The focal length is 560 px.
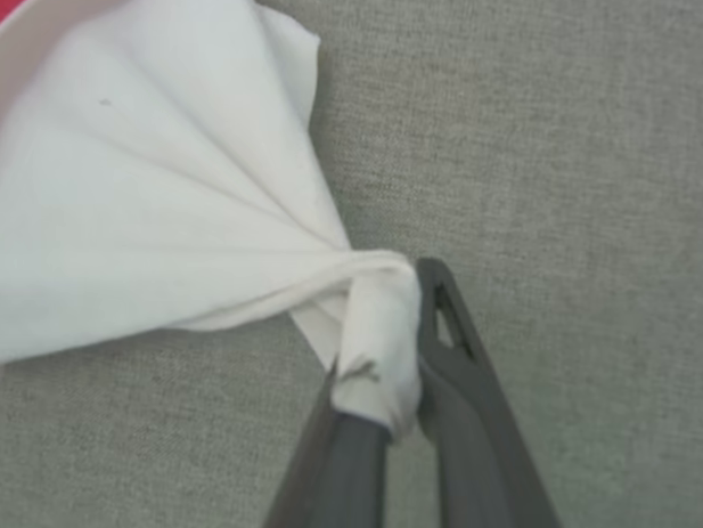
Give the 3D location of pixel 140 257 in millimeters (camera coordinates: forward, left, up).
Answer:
(121, 44, 2)

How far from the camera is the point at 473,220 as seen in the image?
15.2 centimetres

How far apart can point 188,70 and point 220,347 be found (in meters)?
0.07

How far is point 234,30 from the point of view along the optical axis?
0.454 ft

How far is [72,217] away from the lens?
0.420 feet

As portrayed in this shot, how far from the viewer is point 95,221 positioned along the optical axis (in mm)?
126

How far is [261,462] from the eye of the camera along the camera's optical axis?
151mm

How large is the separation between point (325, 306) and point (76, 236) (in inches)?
2.26

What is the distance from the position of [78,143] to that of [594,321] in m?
0.14

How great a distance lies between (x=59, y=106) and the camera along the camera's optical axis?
138 millimetres

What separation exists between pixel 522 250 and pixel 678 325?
0.05 meters

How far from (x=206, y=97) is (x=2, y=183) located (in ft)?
0.17

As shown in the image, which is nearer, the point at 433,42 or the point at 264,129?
the point at 264,129

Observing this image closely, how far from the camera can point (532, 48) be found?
0.514ft

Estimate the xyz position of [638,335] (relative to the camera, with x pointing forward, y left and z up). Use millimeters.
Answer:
(145, -78, -20)

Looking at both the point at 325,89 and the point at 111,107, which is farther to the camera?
the point at 325,89

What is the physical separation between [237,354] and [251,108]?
0.07m

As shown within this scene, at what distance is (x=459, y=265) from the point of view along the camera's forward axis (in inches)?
5.94

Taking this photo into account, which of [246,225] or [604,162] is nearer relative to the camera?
[246,225]

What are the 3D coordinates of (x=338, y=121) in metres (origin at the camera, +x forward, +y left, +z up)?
(0.158, 0.003, 0.041)

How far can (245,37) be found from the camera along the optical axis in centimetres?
13.7
